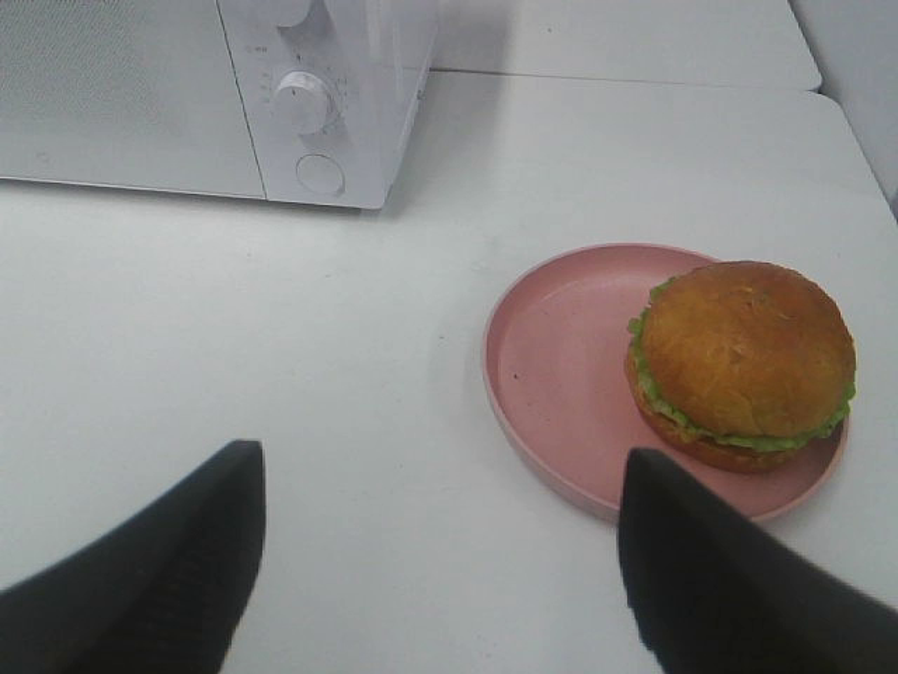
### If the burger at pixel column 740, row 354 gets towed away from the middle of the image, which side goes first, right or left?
Right.

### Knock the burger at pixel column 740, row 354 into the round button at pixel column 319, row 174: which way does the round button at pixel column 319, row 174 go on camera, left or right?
Left.

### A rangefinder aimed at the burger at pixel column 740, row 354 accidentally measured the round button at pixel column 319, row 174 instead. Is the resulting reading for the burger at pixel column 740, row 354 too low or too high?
Too high.

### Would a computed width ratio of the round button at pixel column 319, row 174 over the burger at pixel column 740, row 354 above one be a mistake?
Yes.

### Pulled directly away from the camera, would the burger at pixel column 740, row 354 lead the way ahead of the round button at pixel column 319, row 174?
No.

